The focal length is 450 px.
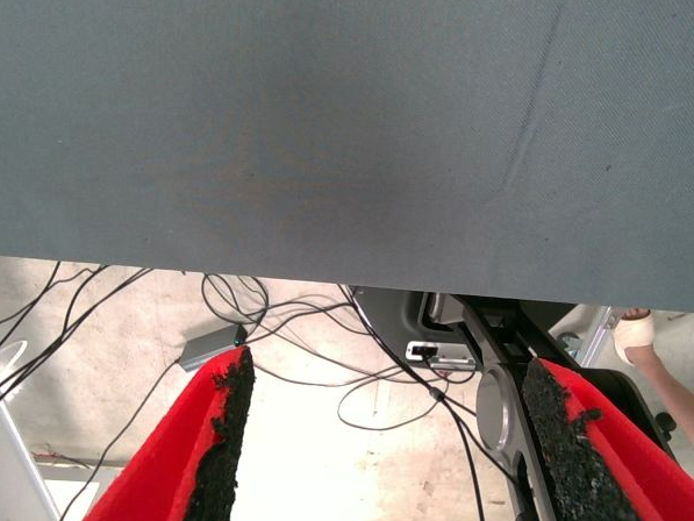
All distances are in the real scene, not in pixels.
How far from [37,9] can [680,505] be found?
254 mm

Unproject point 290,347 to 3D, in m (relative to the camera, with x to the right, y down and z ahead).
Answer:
(-0.200, 0.304, 1.589)

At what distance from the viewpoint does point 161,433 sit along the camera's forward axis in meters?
0.068

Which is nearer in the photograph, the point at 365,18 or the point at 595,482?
the point at 595,482

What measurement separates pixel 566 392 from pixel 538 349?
73.3 centimetres

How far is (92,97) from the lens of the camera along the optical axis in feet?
0.670

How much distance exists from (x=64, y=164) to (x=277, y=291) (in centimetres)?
123.7

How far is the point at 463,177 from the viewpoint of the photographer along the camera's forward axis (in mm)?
225

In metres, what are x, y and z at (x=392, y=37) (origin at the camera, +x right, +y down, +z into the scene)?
(0.019, -0.094, 0.190)

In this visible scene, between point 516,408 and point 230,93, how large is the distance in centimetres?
48.8

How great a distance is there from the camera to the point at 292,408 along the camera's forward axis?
1.774 meters

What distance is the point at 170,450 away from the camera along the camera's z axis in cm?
6.7

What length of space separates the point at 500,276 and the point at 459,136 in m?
0.088

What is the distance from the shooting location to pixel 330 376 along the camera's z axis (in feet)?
5.471

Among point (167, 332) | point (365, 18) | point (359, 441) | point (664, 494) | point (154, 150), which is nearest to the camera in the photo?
point (664, 494)

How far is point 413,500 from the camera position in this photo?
216.3 cm

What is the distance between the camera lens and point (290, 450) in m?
1.934

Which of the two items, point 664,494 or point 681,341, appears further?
point 681,341

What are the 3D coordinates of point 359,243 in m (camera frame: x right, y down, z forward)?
(0.007, -0.009, 0.246)

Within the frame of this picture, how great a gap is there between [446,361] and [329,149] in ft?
3.206

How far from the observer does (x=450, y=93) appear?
202mm

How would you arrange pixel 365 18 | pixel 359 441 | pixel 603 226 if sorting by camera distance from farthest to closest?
pixel 359 441 → pixel 603 226 → pixel 365 18

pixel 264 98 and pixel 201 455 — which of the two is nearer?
pixel 201 455
